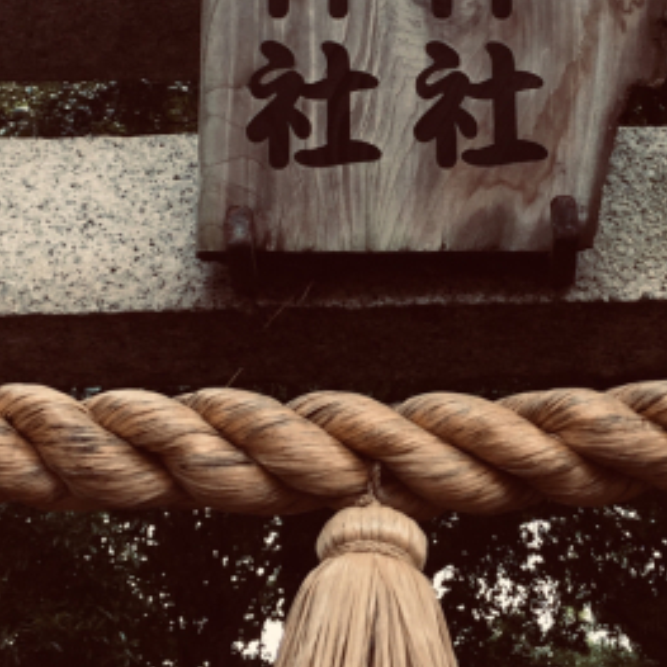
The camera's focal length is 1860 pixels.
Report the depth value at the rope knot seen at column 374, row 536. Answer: The scene depth at the rope knot seen at column 374, row 536 is 1.69m.
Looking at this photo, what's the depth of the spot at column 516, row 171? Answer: The spot at column 516, row 171 has a depth from the camera of 2.04m.
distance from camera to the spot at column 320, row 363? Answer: The spot at column 320, row 363 is at a depth of 2.14m.
